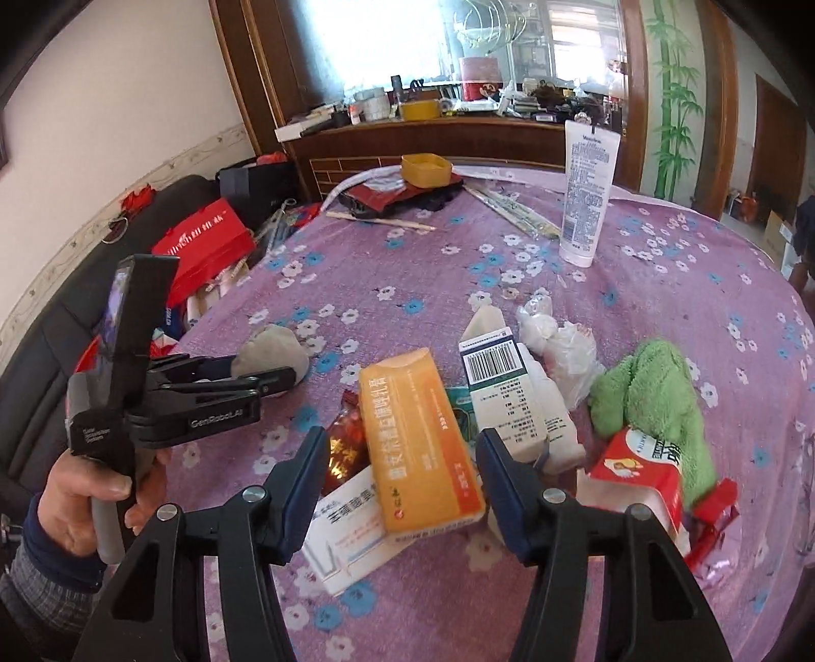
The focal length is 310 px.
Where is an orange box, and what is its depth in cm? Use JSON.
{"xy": [428, 490], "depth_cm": 13.0}
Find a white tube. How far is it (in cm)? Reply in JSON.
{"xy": [592, 148], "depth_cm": 21.1}
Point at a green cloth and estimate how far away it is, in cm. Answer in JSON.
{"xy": [649, 394], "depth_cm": 14.8}
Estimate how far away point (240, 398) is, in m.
0.17
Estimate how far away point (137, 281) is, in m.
0.11
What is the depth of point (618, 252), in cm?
31.1
